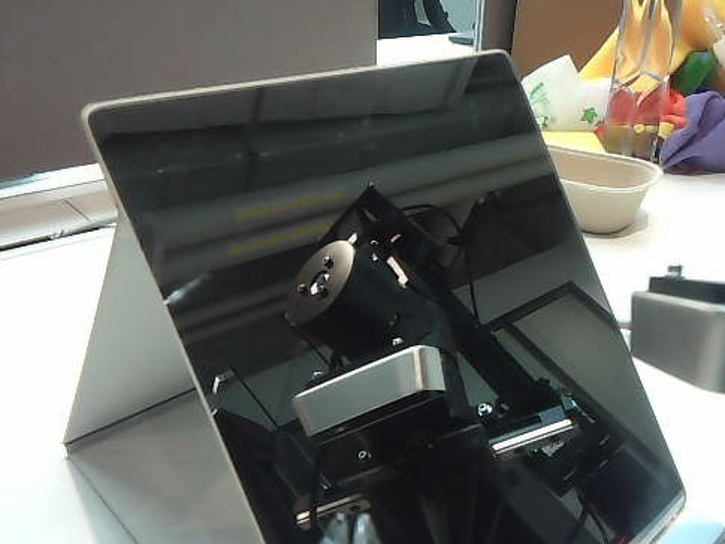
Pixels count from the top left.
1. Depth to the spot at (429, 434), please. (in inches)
8.3 inches
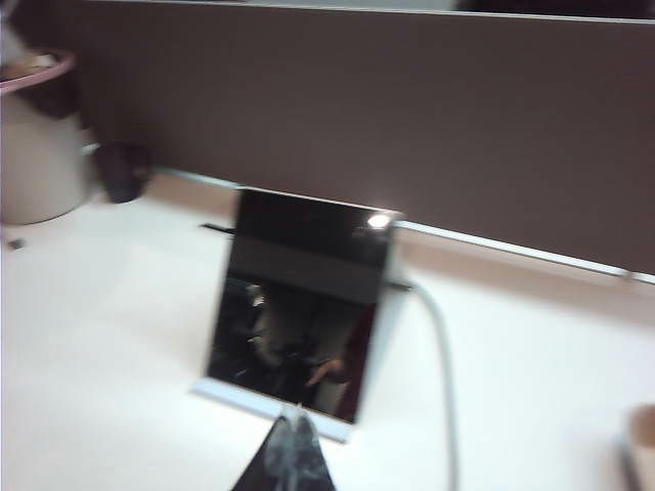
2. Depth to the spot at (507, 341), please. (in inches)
22.9 inches
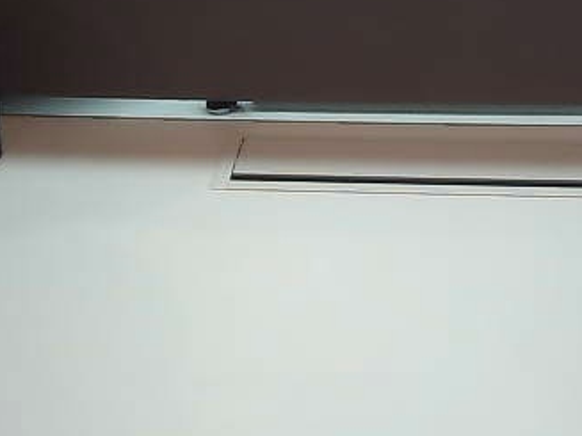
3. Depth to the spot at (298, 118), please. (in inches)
27.6 inches
